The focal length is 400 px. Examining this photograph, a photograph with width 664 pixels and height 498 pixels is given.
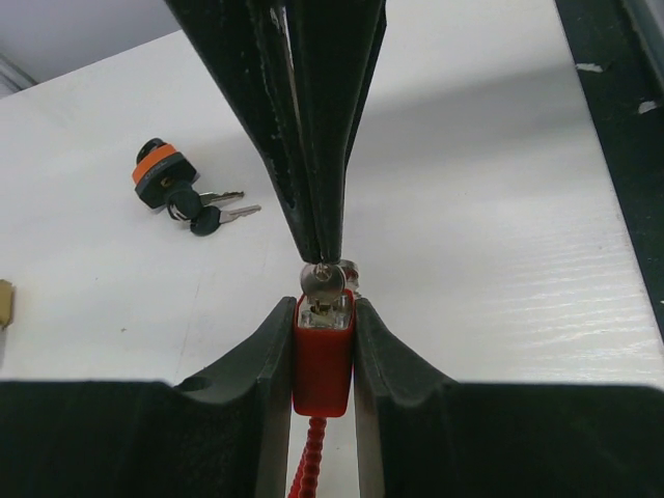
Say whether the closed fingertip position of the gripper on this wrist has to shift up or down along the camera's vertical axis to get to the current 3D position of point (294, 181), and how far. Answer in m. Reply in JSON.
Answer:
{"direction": "up", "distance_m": 0.036}

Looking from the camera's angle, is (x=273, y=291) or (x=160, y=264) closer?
(x=273, y=291)

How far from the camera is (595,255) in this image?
0.601 feet

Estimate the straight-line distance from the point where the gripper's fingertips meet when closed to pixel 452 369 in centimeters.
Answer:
7.4

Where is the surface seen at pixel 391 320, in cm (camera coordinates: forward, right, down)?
(20.4, 2.9, 3.3)

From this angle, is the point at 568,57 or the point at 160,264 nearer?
the point at 568,57

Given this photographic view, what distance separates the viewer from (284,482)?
107 millimetres

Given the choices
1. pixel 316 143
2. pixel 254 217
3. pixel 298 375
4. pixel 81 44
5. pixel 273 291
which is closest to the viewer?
pixel 316 143

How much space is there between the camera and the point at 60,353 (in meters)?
0.280

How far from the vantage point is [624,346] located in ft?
0.533

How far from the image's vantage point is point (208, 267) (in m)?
0.269

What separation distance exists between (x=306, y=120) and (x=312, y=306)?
2.39 inches

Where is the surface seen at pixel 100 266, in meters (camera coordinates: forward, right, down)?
(0.312, -0.183, 0.009)

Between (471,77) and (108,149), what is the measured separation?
1.114ft

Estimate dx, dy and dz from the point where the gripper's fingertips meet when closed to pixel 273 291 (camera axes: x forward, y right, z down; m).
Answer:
(0.090, -0.032, 0.003)

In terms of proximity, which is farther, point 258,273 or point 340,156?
point 258,273

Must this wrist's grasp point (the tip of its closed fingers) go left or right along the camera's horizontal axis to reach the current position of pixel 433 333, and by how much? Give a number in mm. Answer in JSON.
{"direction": "right", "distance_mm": 51}

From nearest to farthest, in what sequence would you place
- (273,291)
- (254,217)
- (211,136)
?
(273,291) < (254,217) < (211,136)

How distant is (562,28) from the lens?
0.849 feet

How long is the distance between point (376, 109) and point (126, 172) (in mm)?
234

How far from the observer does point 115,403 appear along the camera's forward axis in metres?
0.033

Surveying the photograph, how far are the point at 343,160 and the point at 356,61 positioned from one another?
2.3 cm

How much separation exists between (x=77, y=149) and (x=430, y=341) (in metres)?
0.417

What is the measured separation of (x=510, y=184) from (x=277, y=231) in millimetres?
141

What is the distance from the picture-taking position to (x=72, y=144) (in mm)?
430

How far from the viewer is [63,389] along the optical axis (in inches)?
1.33

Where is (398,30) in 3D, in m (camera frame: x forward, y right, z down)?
(0.316, 0.051, -0.176)
